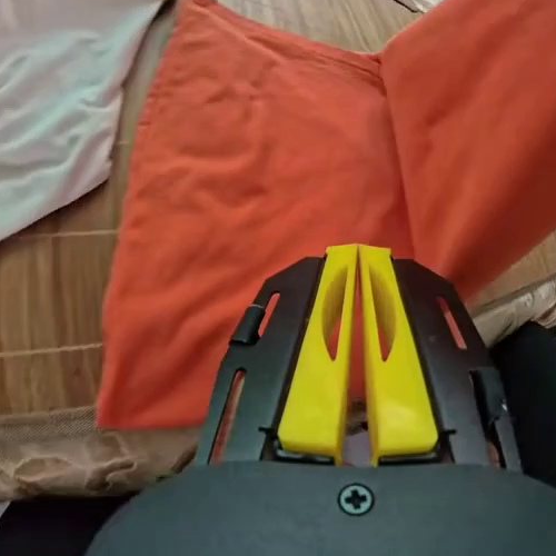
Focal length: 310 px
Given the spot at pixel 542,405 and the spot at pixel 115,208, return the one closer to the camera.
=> spot at pixel 115,208
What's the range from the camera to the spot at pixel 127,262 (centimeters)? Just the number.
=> 17.3
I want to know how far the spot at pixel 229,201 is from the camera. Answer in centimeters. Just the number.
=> 21.4
